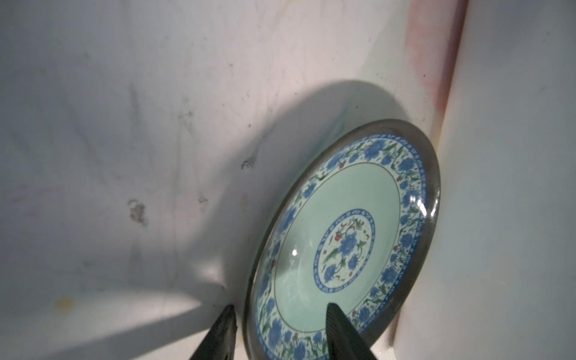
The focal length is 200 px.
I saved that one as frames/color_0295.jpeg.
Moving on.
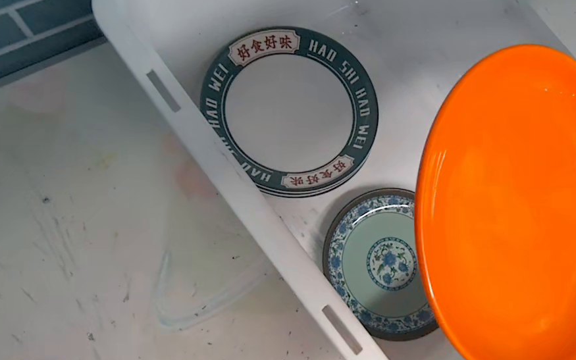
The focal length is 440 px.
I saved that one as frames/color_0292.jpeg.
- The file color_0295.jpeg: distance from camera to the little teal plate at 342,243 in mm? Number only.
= 124
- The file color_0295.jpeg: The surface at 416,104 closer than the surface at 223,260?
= No.
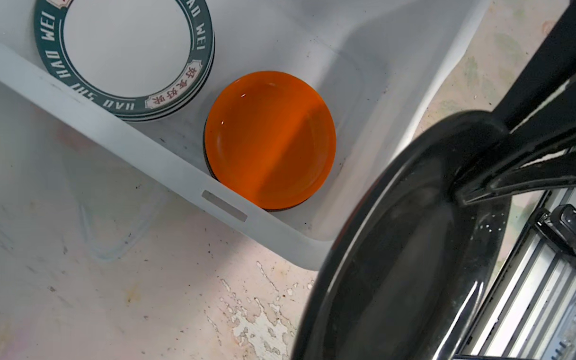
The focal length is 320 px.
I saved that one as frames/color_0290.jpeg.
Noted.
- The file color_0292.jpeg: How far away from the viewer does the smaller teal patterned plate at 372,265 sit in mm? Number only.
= 446
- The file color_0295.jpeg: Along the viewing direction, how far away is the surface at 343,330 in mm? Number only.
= 74
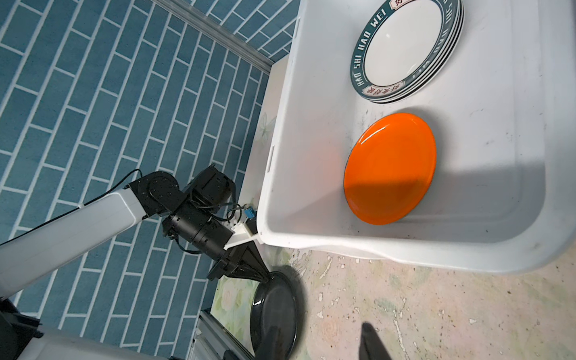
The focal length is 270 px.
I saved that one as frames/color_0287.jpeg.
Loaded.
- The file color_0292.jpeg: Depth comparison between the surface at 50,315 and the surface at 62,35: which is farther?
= surface at 62,35
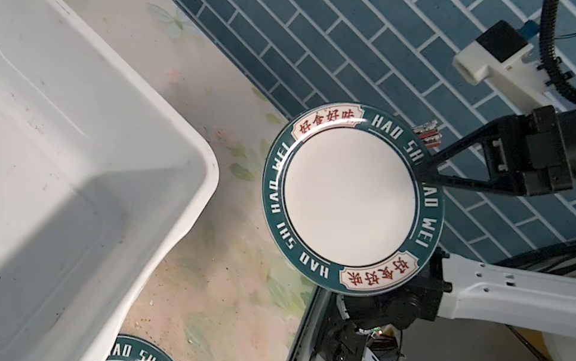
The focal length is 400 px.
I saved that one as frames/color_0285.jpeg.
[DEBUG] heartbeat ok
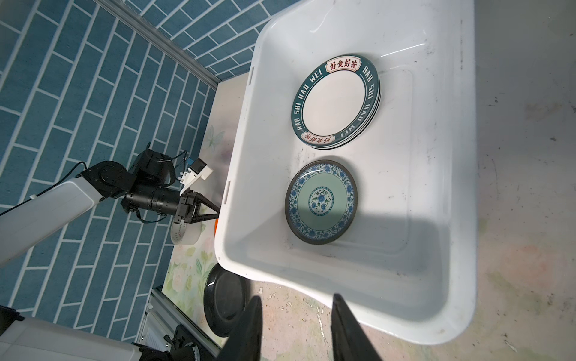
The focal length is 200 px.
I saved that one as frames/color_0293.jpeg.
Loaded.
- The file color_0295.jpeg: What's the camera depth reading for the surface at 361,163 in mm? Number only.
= 108
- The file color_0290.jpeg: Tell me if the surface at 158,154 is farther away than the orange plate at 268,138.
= No.
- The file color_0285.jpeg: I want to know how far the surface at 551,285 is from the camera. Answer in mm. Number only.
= 559
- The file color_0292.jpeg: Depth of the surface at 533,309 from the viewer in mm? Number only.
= 205
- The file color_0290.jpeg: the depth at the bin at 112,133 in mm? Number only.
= 251
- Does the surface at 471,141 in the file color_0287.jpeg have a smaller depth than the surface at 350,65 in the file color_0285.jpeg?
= Yes.
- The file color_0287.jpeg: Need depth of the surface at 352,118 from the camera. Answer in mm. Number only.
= 464
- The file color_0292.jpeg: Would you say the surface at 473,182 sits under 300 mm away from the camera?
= Yes.
